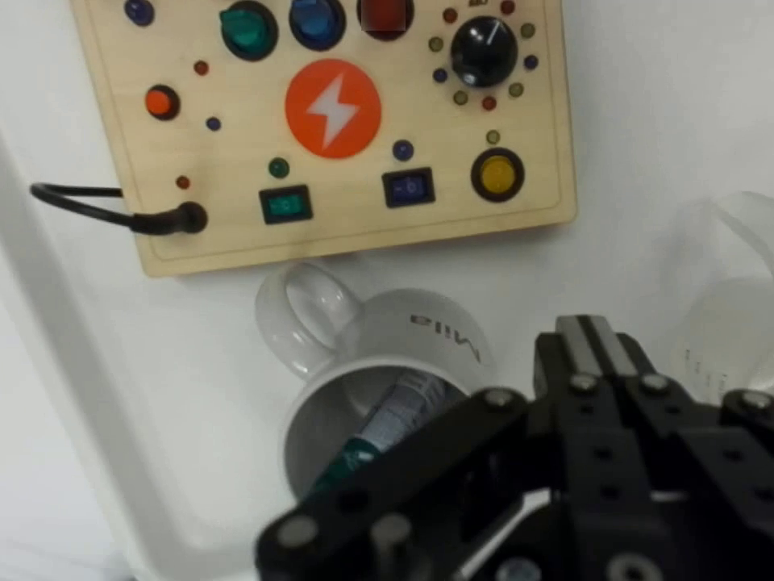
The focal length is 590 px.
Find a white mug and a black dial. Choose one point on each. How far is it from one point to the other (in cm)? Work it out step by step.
White mug: at (430, 323), depth ≈ 25.0 cm
Black dial: at (483, 51), depth ≈ 23.2 cm
Difference in the image plane ≈ 11.0 cm
Depth difference = 25.0 − 23.2 = 1.8 cm
Total distance = √(difference in the image plane² + depth difference²) = √(11.0² + 1.8²) = 11.1 cm
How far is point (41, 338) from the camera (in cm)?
28.3
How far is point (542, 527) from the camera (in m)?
0.092
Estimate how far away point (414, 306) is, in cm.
26.7
